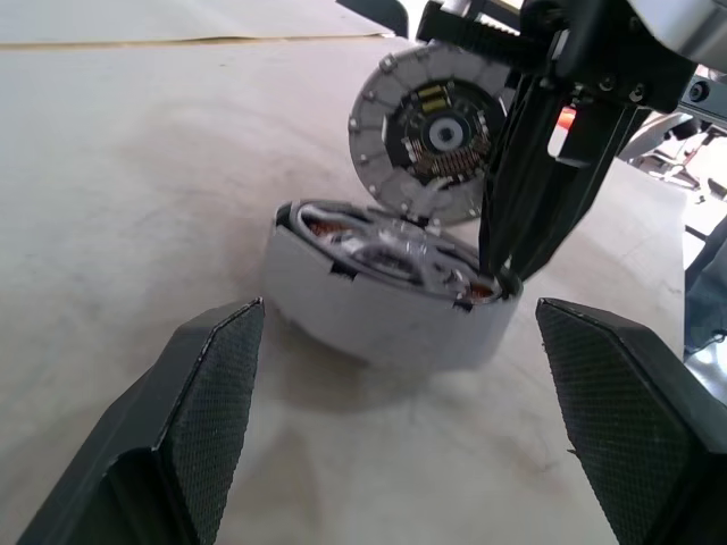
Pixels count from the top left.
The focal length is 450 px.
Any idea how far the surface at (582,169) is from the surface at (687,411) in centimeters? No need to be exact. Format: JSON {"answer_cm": 10}
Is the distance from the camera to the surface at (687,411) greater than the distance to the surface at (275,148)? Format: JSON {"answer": false}
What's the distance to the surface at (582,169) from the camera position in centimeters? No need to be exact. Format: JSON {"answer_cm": 14}
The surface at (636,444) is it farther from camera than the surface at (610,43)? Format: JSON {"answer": false}
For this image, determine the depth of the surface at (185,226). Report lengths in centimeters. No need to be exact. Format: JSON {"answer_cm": 18}
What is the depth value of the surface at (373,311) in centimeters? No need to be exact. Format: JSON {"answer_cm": 13}
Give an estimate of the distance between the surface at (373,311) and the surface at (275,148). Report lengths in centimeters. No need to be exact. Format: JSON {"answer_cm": 16}
